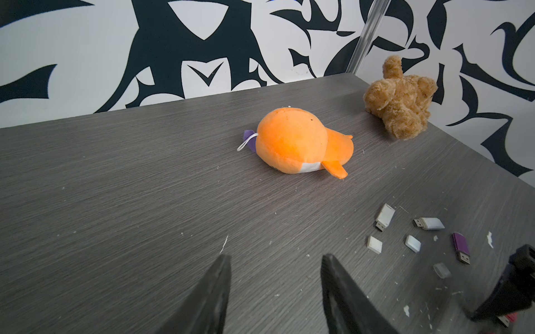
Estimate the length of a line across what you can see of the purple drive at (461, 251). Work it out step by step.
Actual span: about 4.6 cm
Edges: (458, 233), (464, 263)
Span in the image = sqrt((464 - 458)^2 + (263 - 233)^2) = 31 px
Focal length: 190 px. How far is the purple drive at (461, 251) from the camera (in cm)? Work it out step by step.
Distance from the camera = focal length * actual span / span in the image = 190 * 4.6 / 31 = 28.2 cm
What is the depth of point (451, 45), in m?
0.54
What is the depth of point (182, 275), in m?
0.21
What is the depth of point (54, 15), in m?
0.28
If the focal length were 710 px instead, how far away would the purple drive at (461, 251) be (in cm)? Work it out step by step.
Distance from the camera = focal length * actual span / span in the image = 710 * 4.6 / 31 = 105.4 cm
